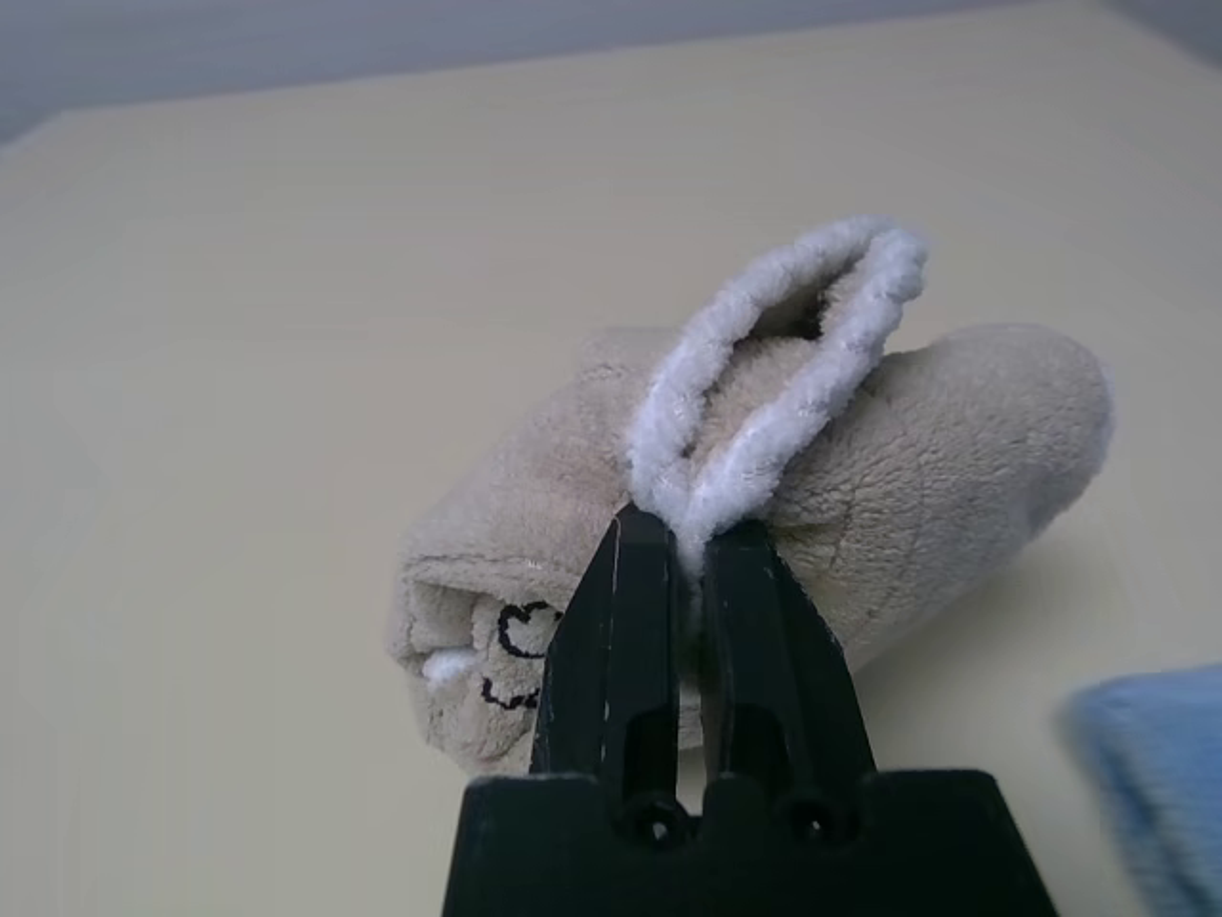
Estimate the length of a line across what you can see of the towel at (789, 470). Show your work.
Real span ≈ 14.9 cm
Endpoints: (399, 660), (1064, 338)
Span in the image = √((1064 - 399)² + (660 - 338)²) = 739 px
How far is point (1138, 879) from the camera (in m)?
0.19
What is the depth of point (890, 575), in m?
0.14
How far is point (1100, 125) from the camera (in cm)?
52.7
